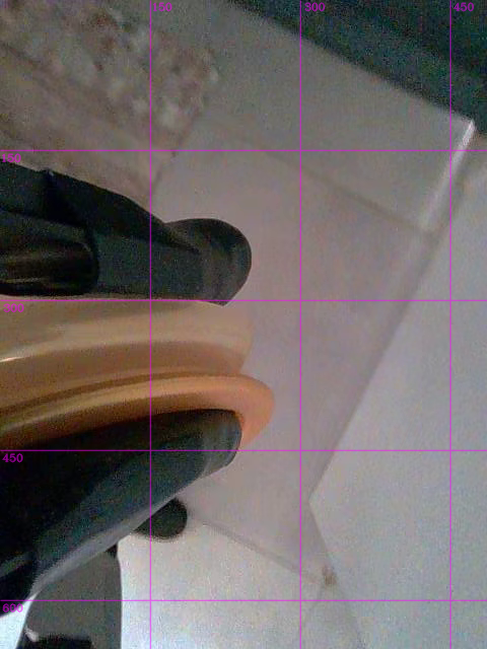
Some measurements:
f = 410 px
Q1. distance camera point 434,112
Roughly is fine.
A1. approximately 26 in

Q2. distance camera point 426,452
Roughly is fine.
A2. approximately 16 in

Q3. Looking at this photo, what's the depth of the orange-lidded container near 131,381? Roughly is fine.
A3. approximately 3 in

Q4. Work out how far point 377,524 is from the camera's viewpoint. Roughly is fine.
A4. approximately 16 in

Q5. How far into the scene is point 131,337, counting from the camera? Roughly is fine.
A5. approximately 3 in

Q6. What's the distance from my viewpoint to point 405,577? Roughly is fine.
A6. approximately 13 in

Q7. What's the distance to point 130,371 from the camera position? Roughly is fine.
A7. approximately 3 in

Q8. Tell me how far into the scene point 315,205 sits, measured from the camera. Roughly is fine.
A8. approximately 26 in

